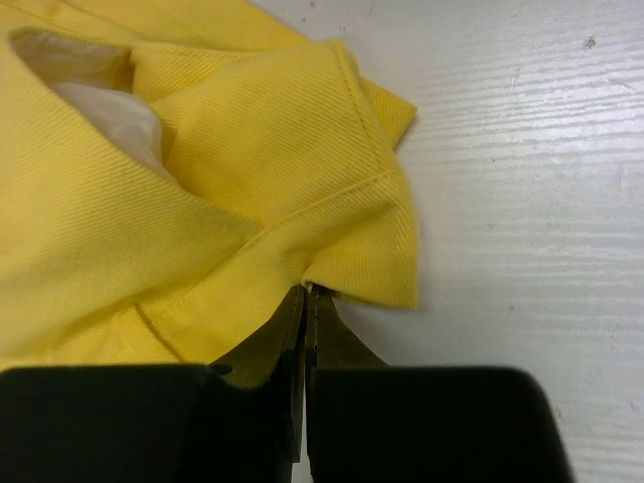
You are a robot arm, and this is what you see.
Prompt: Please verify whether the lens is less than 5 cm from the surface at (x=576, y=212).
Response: No

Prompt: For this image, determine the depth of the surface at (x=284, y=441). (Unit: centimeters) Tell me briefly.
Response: Its depth is about 6.2 cm.

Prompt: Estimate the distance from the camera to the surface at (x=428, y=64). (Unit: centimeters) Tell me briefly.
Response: That's 14.2 cm.

